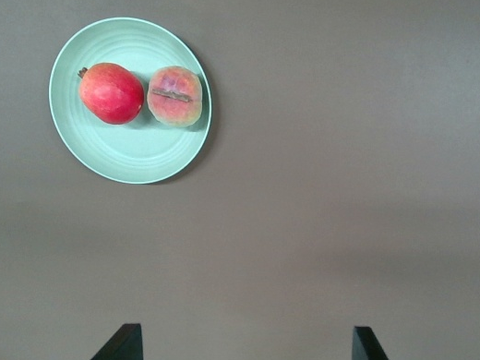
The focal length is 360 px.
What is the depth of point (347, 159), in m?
0.548
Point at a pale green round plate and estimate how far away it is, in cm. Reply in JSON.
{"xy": [144, 150], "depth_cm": 53.7}
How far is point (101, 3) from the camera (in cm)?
49.2
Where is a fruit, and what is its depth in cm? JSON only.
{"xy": [111, 91], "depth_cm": 45.2}
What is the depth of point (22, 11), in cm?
49.3
